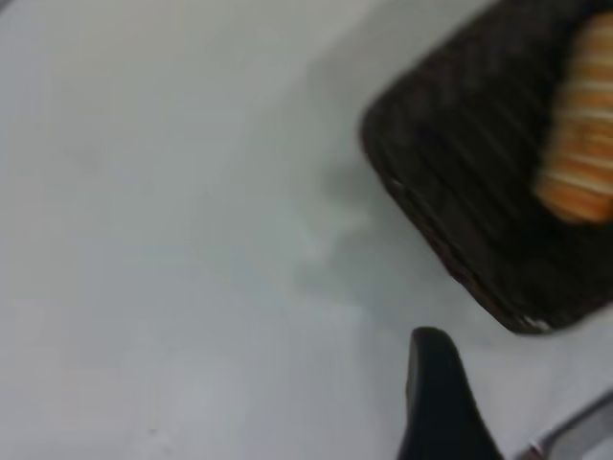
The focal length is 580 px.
distance camera to pixel column 562, row 366: 18.6 inches
distance camera to pixel column 282, row 95: 19.2 inches
distance camera to pixel column 569, row 91: 16.3 inches
distance camera to pixel column 180, row 428: 20.5 inches
